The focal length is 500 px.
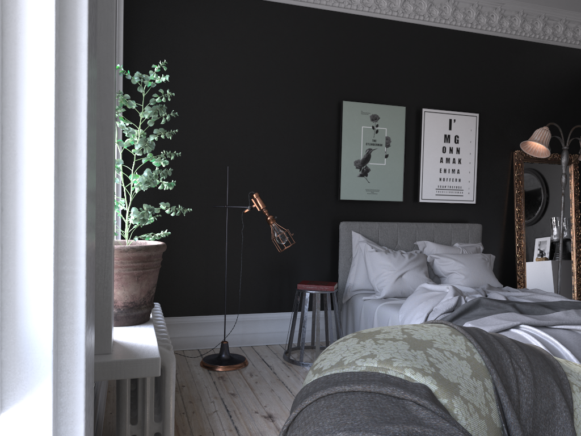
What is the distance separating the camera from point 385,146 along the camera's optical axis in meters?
5.53

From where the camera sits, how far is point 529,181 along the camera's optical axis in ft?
20.1

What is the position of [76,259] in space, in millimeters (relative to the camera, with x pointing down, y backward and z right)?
(40, -637, -271)

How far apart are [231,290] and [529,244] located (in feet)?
12.0

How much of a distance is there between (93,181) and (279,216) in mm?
4495

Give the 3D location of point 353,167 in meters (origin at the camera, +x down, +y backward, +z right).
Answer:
(-0.66, -5.42, 0.68)

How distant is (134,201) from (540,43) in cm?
516

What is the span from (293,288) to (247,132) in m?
1.69

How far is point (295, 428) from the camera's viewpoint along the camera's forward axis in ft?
2.73

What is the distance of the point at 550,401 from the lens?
1.22m

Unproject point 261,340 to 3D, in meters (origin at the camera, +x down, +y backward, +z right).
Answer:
(1.16, -5.20, -0.30)

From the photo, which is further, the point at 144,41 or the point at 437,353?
the point at 144,41

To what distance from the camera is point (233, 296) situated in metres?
5.14

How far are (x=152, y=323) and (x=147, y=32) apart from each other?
11.6 ft

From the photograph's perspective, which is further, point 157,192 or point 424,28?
point 424,28

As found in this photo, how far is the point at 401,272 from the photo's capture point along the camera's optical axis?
486 centimetres

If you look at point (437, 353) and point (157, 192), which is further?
point (157, 192)

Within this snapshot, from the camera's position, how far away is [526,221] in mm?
6098

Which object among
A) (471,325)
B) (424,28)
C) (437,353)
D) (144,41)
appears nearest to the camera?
(437,353)

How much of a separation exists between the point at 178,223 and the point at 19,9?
4.46 metres

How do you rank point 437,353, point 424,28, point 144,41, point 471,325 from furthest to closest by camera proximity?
point 424,28 → point 144,41 → point 471,325 → point 437,353

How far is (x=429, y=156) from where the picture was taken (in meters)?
5.70

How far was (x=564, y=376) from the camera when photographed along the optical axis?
4.35 ft
